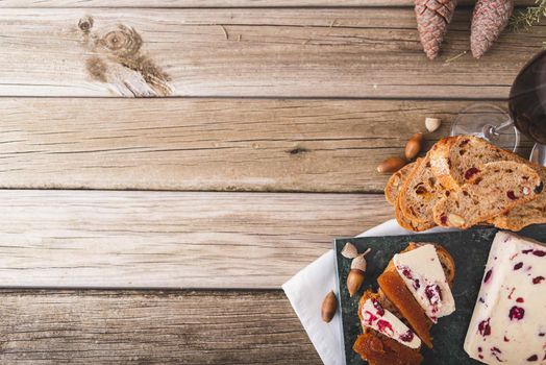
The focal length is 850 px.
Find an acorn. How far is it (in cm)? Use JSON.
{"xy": [356, 273], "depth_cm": 79.4}
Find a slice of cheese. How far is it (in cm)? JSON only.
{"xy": [426, 281], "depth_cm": 77.6}
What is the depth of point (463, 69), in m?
0.841
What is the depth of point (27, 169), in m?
0.857
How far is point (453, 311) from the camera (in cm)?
79.5
